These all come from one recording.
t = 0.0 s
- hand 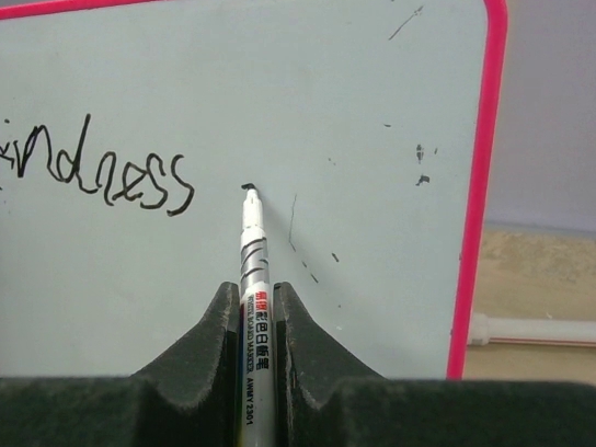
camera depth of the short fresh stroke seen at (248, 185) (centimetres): 21.1
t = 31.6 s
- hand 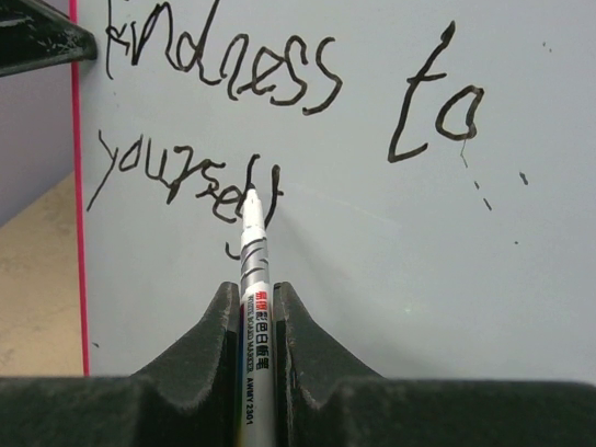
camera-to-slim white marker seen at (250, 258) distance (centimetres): 15.8
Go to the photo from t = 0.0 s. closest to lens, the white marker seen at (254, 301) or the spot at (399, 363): white marker seen at (254, 301)
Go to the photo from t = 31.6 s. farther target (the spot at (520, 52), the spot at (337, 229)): spot at (337, 229)
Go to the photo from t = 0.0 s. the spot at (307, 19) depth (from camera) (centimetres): 19.3
